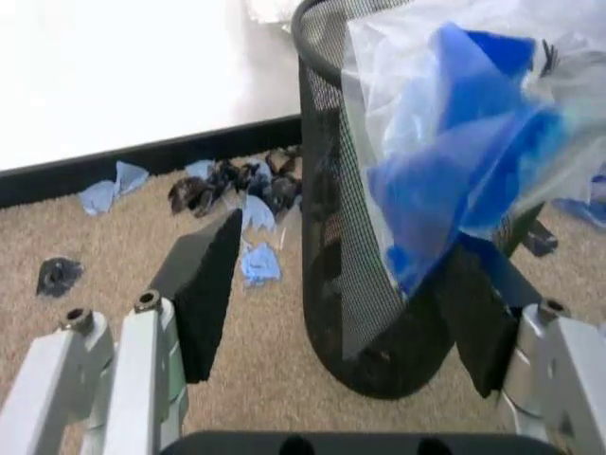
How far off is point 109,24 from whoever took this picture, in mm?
421 millimetres from the camera.
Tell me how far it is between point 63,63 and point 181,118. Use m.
They're about 0.163 metres apart.
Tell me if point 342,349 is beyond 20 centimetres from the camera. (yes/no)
yes
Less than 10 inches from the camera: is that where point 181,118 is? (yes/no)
no
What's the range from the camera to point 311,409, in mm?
Point 311,409 sits about 347 millimetres away.
